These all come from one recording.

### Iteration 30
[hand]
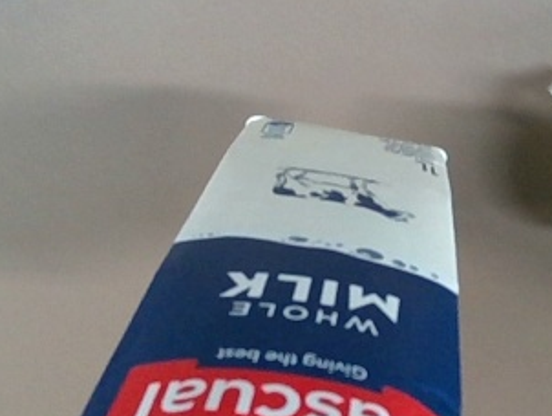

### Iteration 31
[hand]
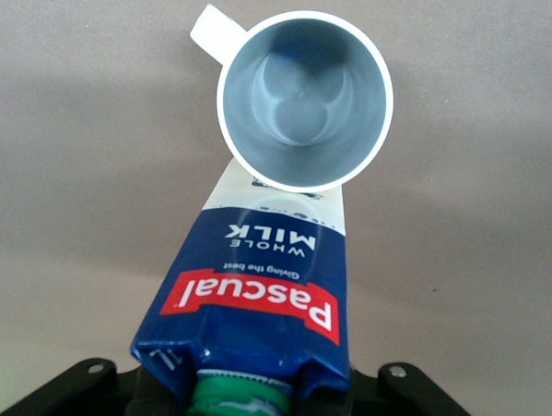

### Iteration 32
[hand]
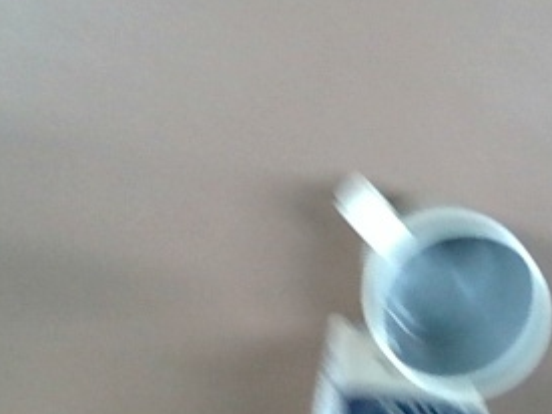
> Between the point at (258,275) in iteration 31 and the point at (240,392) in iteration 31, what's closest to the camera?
point at (240,392) in iteration 31
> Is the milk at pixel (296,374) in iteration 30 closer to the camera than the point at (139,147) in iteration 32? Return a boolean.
True
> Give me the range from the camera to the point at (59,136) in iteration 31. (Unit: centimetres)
27.4
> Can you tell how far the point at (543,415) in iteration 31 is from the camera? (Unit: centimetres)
34.0
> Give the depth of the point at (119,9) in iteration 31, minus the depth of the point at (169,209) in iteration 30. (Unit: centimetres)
-19.1
